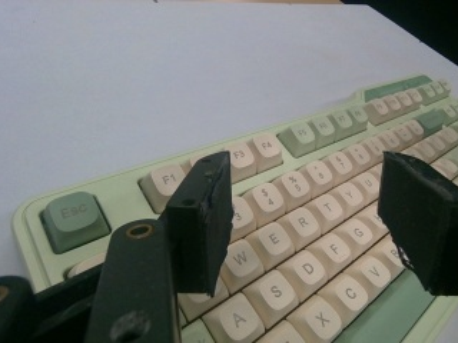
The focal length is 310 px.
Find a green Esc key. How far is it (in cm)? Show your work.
Pixel: (75, 225)
Edges: (63, 196), (82, 243)
Size in the image = √((82 - 63)² + (243 - 196)²) = 51 px
Real size ≈ 1.9 cm
Depth = focal length · real size / size in the image = 310 · 1.9 / 51 = 11.5 cm
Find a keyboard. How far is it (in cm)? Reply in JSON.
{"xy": [318, 285], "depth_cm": 13.4}
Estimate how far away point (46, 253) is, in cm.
11.1
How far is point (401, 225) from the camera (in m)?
0.087
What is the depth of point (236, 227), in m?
0.135
